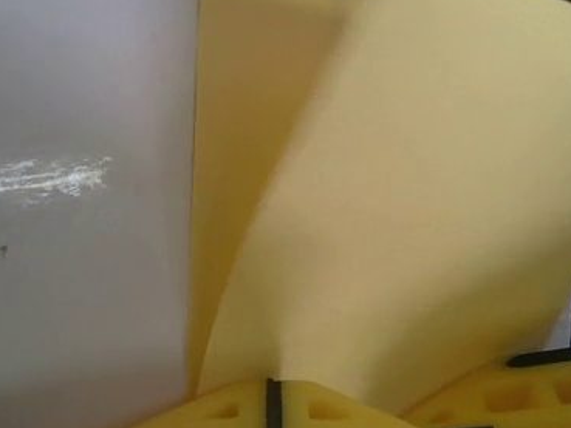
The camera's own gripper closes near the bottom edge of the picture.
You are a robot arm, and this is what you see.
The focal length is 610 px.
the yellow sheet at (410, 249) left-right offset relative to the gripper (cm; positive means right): 2.6
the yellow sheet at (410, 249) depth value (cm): 11.5
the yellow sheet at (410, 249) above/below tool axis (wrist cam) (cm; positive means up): 1.1
